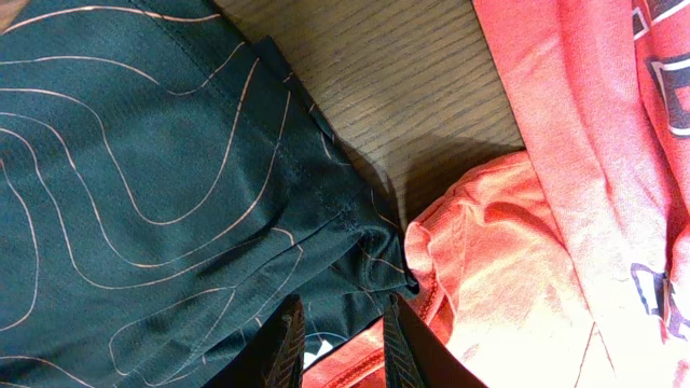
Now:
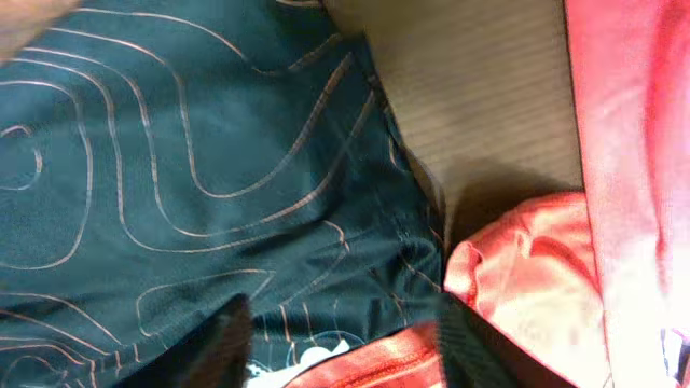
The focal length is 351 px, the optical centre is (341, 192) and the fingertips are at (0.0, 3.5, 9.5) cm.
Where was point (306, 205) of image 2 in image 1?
[251, 215]
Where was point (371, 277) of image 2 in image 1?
[336, 273]
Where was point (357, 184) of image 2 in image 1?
[296, 186]
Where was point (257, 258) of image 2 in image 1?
[215, 276]
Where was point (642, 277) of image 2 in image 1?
[599, 222]
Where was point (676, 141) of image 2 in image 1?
[598, 85]
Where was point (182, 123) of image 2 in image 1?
[111, 158]
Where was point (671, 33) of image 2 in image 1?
out of view
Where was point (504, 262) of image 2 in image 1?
[456, 235]
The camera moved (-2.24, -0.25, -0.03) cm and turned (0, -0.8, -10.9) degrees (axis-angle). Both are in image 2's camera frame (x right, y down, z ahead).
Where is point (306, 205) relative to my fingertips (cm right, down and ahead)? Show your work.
Same point in image 1: (251, 215)
Lens distortion: small
With the camera's turn undone = (251, 215) rotated by (0, 0.8, 10.9) degrees = (253, 198)
Disparity in x = 253 − 306 = -53 px
Pixels from centre = 253 − 341 = -88 px
Depth = (focal length × move right − pixels from centre × move ahead) / disparity = (351 × (-2.24) − (-88) × (-0.03)) / (-53) = (-786.24 − 2.64) / (-53) = -788.88 / (-53) = 14.9 cm
Right of the camera = (x − centre x) × depth / focal length = (306 − 341) × 14.9 / 351 = -1.5 cm
Down from the camera = (y − centre y) × depth / focal length = (205 − 192) × 14.9 / 351 = 0.6 cm
Offset = (right, down, depth) − fingertips = (-1.5, 0.6, 14.9) − (0.0, 3.5, 9.5) = (-1.5, -2.9, 5.4) cm
Between the fingers? no
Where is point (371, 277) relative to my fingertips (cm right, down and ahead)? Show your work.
Same point in image 1: (336, 273)
Lens distortion: small
With the camera's turn undone = (336, 273) rotated by (0, 0.8, 10.9) degrees = (326, 271)
Disparity in x = 326 − 371 = -45 px
Pixels from centre = 326 − 341 = -15 px
Depth = (focal length × move right − pixels from centre × move ahead) / disparity = (351 × (-2.24) − (-15) × (-0.03)) / (-45) = (-786.24 − 0.45) / (-45) = -786.69 / (-45) = 17.5 cm
Right of the camera = (x − centre x) × depth / focal length = (371 − 341) × 17.5 / 351 = 1.5 cm
Down from the camera = (y − centre y) × depth / focal length = (277 − 192) × 17.5 / 351 = 4.2 cm
Offset = (right, down, depth) − fingertips = (1.5, 4.2, 17.5) − (0.0, 3.5, 9.5) = (1.5, 0.7, 8.0) cm
Between the fingers? no
